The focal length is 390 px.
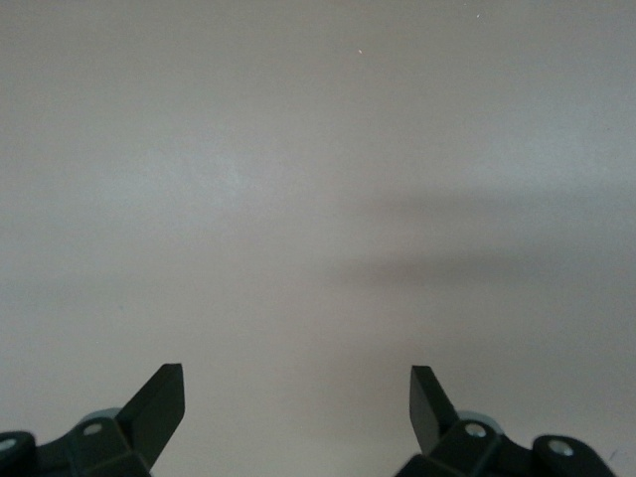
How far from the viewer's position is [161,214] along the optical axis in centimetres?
53.7

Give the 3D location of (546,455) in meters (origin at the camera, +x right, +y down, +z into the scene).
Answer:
(0.052, 0.049, 0.089)

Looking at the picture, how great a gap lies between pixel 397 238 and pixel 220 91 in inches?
12.03

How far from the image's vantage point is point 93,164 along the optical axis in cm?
53.1

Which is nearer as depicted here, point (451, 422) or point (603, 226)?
point (451, 422)

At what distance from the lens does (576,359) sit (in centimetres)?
54.1

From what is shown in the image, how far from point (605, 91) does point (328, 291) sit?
438mm

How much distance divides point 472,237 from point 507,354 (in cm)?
17.8

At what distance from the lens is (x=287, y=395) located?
57.2cm

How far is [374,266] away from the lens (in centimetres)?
53.4

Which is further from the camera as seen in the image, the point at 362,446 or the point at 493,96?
the point at 362,446

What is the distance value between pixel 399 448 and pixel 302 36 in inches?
24.35

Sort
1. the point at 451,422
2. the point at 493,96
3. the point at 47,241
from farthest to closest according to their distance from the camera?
the point at 47,241 > the point at 493,96 > the point at 451,422

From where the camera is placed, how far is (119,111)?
51.8 centimetres

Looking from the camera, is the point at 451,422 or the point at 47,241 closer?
the point at 451,422

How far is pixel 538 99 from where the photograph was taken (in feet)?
1.604

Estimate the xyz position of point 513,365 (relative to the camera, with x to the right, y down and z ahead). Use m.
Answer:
(0.274, 0.173, 0.546)

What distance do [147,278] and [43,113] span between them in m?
0.264

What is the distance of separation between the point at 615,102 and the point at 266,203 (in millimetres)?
464

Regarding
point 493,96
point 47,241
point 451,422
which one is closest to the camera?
point 451,422

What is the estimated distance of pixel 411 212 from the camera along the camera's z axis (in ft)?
1.700

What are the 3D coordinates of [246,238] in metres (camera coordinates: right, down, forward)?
(-0.103, -0.008, 0.536)

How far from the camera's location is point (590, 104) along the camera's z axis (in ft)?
1.596
